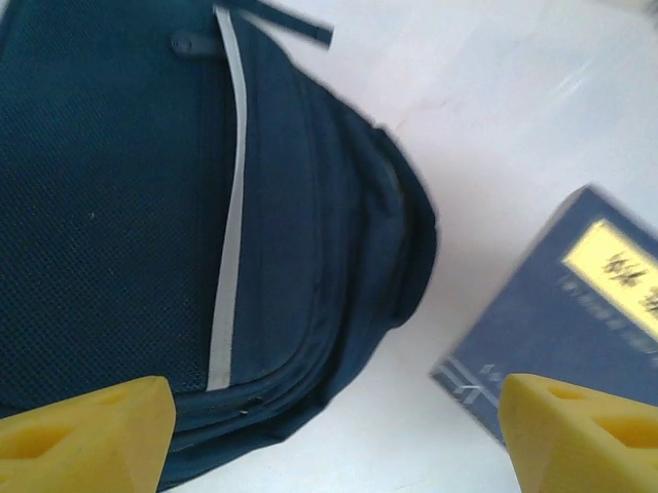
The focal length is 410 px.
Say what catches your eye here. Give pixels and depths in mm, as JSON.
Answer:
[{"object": "book", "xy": [576, 308], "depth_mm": 188}]

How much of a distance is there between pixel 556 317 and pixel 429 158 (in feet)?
0.75

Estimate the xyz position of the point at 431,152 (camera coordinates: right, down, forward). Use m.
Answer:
(0.097, -0.090, 0.387)

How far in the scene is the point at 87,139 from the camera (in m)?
0.19

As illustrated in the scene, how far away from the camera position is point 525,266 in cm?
19.4

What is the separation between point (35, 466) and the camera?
5.8cm

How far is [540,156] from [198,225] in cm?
38.6

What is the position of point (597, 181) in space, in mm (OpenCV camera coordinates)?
(304, -73, 454)

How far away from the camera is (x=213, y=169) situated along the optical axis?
0.21 meters

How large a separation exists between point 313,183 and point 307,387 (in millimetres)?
115

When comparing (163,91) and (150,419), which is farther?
(163,91)

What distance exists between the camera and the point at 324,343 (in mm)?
223

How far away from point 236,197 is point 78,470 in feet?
0.49

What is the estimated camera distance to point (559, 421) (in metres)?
0.07

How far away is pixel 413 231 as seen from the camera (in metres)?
0.27

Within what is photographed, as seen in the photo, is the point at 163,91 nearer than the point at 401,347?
Yes

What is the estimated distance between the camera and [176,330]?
17.8 cm

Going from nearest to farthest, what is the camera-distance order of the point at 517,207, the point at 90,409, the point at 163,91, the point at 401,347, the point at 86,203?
the point at 90,409 < the point at 86,203 < the point at 163,91 < the point at 401,347 < the point at 517,207
